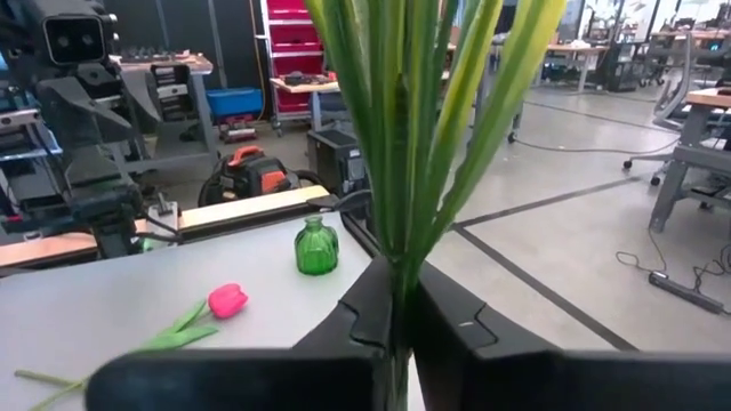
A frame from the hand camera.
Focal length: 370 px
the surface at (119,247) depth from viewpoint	0.57 meters
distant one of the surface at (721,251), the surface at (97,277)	the surface at (721,251)
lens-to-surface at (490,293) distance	1.82 meters
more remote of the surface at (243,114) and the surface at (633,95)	the surface at (633,95)
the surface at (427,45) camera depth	0.07 meters
